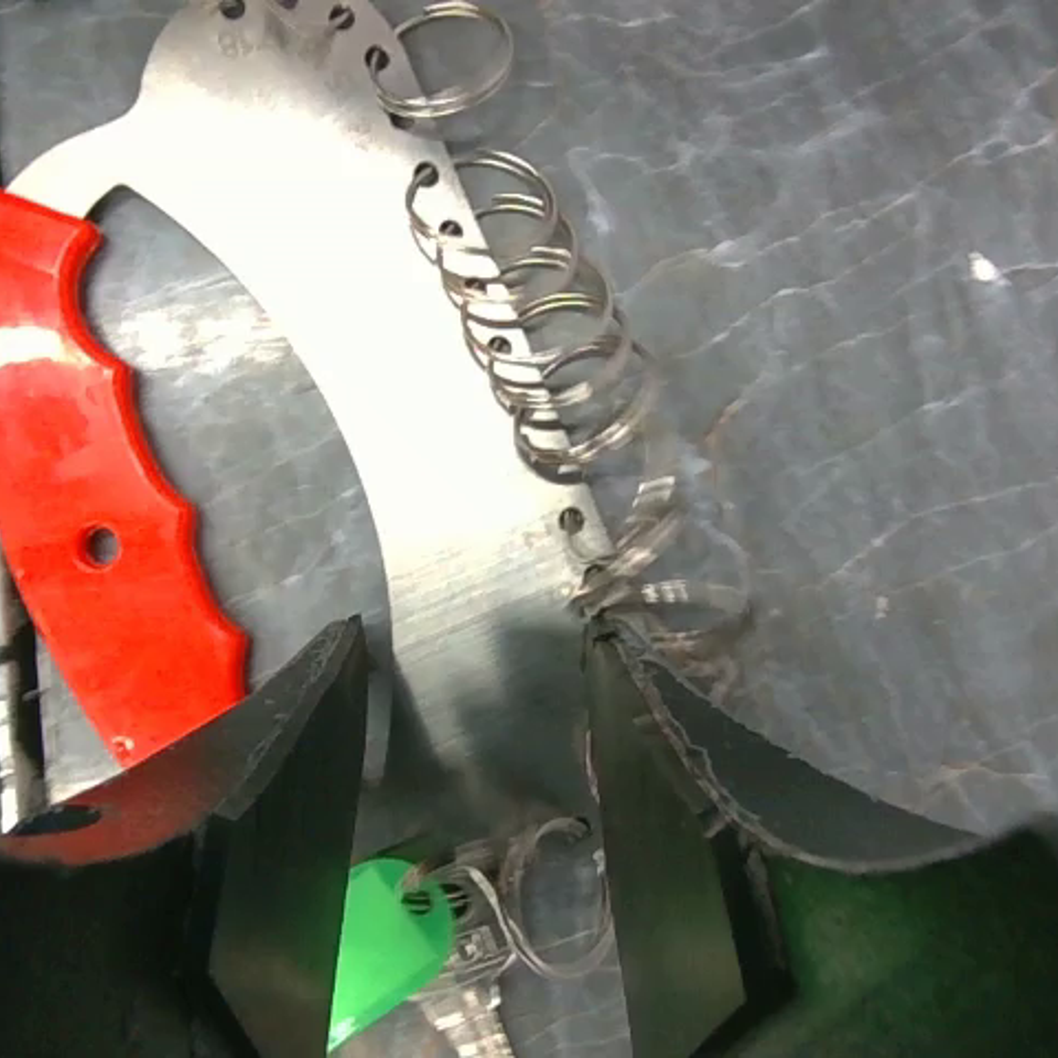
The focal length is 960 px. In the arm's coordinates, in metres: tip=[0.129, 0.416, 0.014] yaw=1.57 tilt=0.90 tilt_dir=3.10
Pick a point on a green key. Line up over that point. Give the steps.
Green key: at (397, 937)
Where the gripper would land: (475, 635)
Offset right in the image ~ -0.012 m
Offset up in the image ~ -0.046 m
Image right, in the arm's axes = (cos(yaw), sin(yaw)) = (cos(1.57), sin(1.57)) = (0.001, 1.000)
Image up, in the arm's axes = (-sin(yaw), cos(yaw)) = (-1.000, 0.001)
Move = offset right * image right + offset up * image up = -0.012 * (0.001, 1.000) + (-0.046) * (-1.000, 0.001) = (0.046, -0.012) m
Goal = tip + move = (0.129, 0.416) + (0.046, -0.012) = (0.175, 0.404) m
Distance to move = sqrt(0.046**2 + (-0.012)**2) = 0.048 m
Lined up before the move (within 0.02 m)? 0.048 >= 0.02, so no
